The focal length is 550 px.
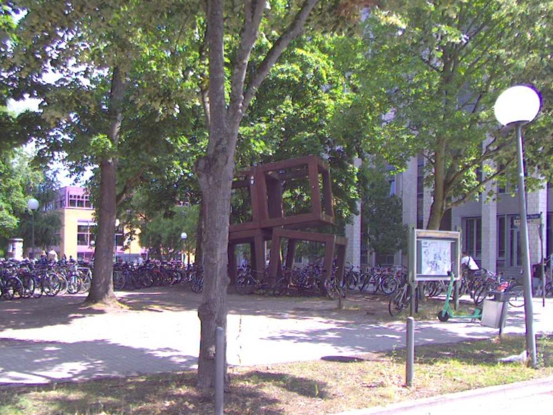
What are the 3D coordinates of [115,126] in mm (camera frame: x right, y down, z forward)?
(-3353, -1626, 11207)

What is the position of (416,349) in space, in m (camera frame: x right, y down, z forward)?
(2.12, 2.11, 8.80)

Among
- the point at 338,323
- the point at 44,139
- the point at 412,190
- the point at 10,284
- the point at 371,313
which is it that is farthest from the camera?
the point at 412,190

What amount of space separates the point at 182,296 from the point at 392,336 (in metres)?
7.74

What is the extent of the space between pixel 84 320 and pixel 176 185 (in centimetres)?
1163

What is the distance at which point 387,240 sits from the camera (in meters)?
38.3

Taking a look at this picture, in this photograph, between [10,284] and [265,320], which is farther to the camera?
[10,284]

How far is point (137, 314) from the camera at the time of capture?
11.1 metres

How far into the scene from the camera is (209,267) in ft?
18.9

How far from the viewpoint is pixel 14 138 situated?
12463 mm

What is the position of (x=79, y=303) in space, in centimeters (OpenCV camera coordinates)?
(-451, 210, 1194)

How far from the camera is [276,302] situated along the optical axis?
1570 centimetres

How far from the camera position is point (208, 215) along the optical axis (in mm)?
5823

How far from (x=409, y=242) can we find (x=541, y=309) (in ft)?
16.0

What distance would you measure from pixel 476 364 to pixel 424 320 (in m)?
4.81

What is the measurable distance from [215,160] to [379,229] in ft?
118

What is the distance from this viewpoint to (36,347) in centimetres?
720

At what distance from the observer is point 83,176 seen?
29.0 metres

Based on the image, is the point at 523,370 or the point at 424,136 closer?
the point at 523,370

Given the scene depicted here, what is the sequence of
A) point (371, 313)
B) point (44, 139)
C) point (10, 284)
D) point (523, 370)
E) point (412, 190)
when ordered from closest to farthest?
point (523, 370)
point (44, 139)
point (371, 313)
point (10, 284)
point (412, 190)

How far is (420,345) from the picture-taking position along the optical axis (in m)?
9.26

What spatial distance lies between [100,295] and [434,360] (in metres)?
7.74

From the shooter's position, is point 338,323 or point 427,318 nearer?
point 338,323
